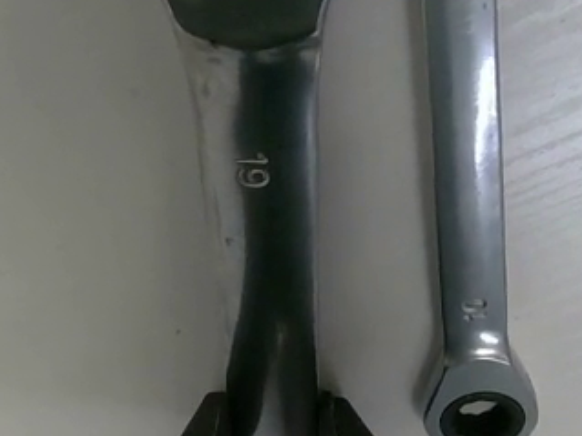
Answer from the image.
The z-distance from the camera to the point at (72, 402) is 149 mm.
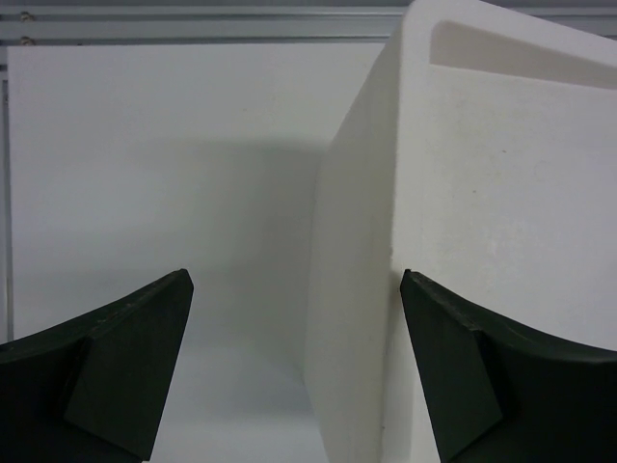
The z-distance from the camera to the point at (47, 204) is 401 mm.
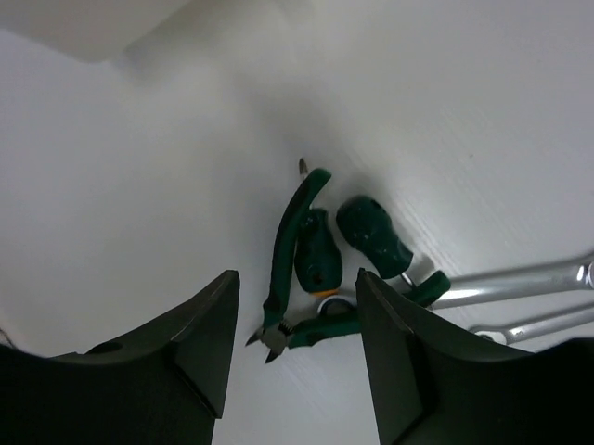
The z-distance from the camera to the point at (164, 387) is 69 mm.
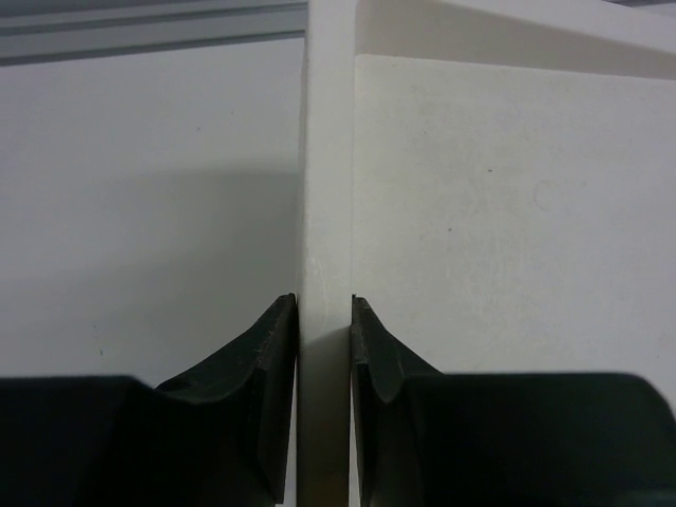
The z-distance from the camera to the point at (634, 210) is 162 mm.
